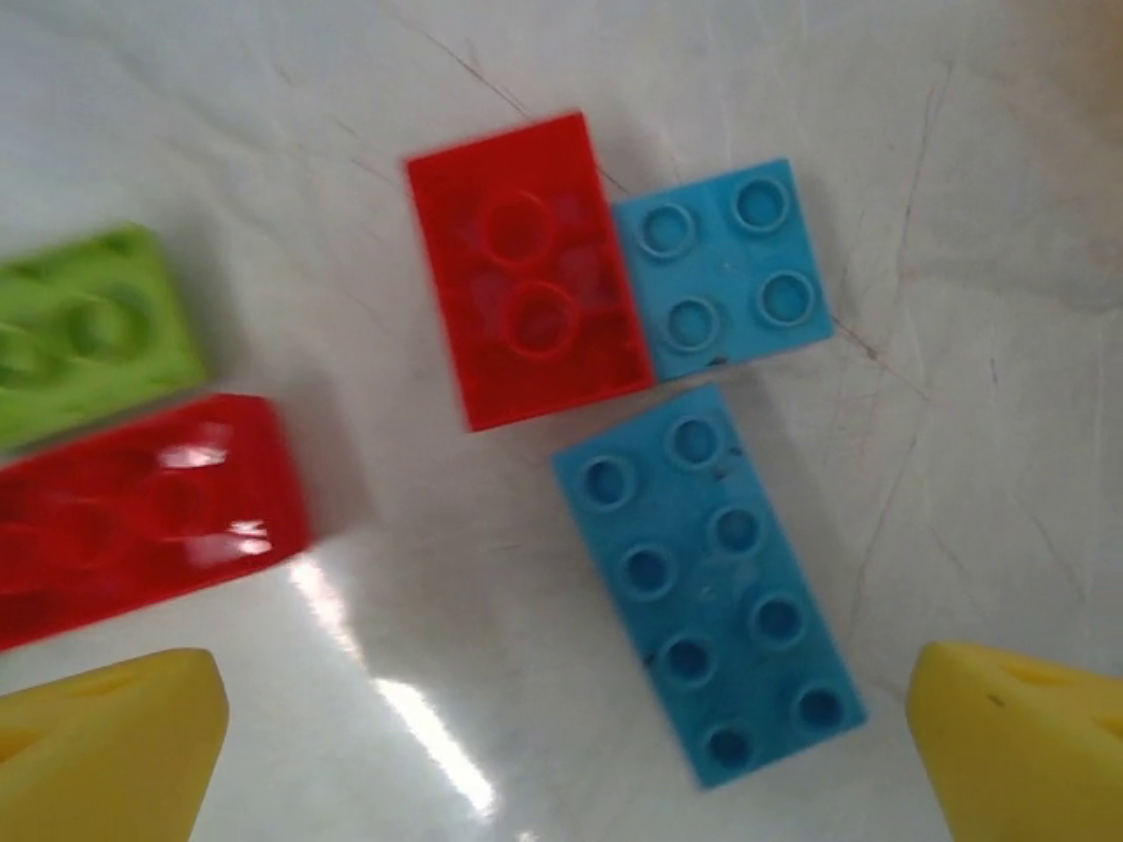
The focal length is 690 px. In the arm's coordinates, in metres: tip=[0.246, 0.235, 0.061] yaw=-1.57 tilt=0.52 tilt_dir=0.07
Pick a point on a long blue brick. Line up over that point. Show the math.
Long blue brick: pixel (713, 588)
Where the gripper would land: (572, 612)
Error right in the picture ≈ 0.024 m
Error up in the picture ≈ 0.008 m
Picture right, in the arm's axes = (cos(yaw), sin(yaw)) = (cos(-1.57), sin(-1.57)) = (0.001, -1.000)
Picture up, in the arm's axes = (-sin(yaw), cos(yaw)) = (1.000, 0.001)
Move = error right × picture right + error up × picture up = 0.024 × (0.001, -1.000) + 0.008 × (1.000, 0.001) = (0.008, -0.024) m
New position = tip + move = (0.246, 0.235) + (0.008, -0.024) = (0.254, 0.211) m
Distance to move = √(0.008² + (-0.024)²) = 0.025 m
Already lined up (within 0.02 m)? 0.025 ≥ 0.02, so no
